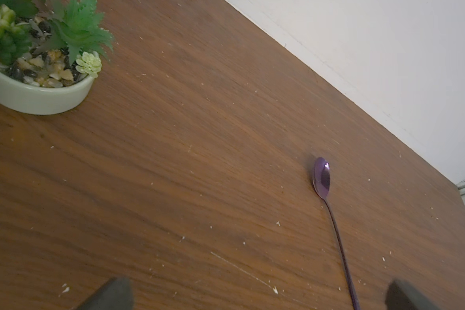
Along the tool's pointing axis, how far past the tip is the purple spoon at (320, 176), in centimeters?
About 27.7 centimeters.

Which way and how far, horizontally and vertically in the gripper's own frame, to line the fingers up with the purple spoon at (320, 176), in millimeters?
101 millimeters to the right; 161 millimeters down.

